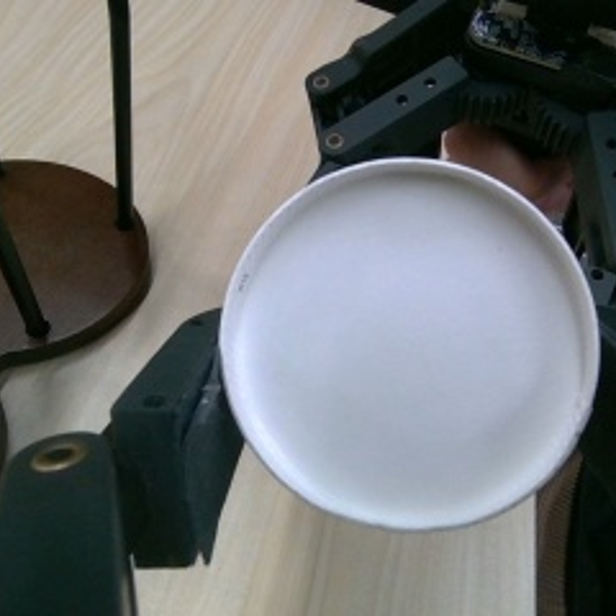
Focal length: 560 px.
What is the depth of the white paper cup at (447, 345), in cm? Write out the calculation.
True size: about 5.5 cm
Edges: (222, 345), (596, 345)
Size in the image = 596 - 222 = 374 px
Depth = focal length * true size / size in the image = 560 * 5.5 / 374 = 8.2 cm
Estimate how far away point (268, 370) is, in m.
0.084
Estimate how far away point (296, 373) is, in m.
0.084
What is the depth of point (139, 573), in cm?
18.5
